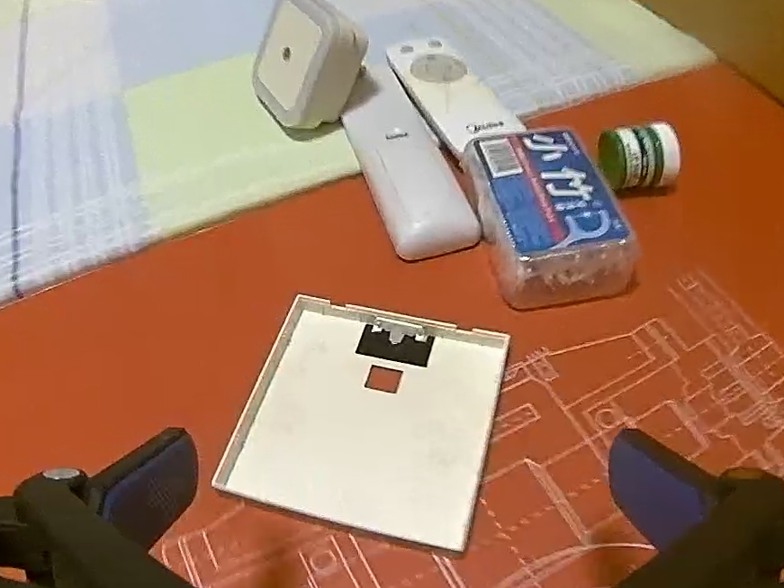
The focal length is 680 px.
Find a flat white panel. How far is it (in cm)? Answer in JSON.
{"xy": [364, 421], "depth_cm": 24.0}
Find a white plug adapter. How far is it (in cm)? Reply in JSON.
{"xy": [302, 58], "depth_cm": 32.8}
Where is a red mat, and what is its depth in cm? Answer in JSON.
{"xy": [62, 349], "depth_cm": 26.2}
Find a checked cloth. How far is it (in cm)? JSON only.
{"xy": [62, 106], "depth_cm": 37.7}
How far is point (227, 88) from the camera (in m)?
0.38
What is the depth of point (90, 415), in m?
0.24
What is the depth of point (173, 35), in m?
0.43
